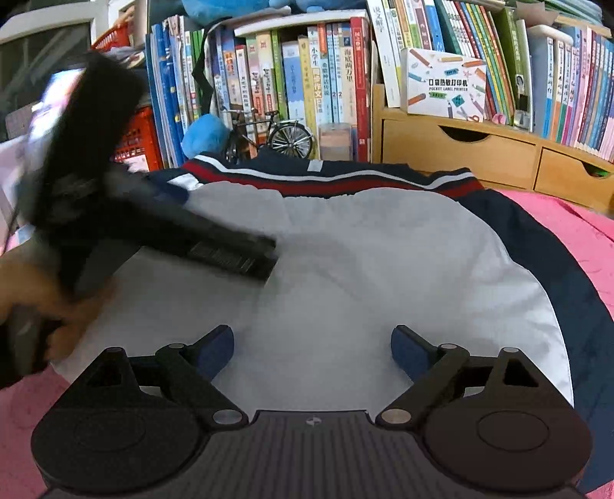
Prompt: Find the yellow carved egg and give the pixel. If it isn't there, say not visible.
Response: not visible

Prompt: Can you see the blue plush ball? Write 1 for yes and 0 for no.
Response: 1

Prompt: Tell me how far into the scene pixel (285, 60) sits, measured from the camera. Give it in centimetres. Round it.
Response: The depth is 36 centimeters.

Prompt: What is the true 3D distance from pixel (454, 267) to the small model bicycle near (269, 133)? Give it in centimetres. Round it. If it isn't there, say not visible.
Response: ~36 centimeters

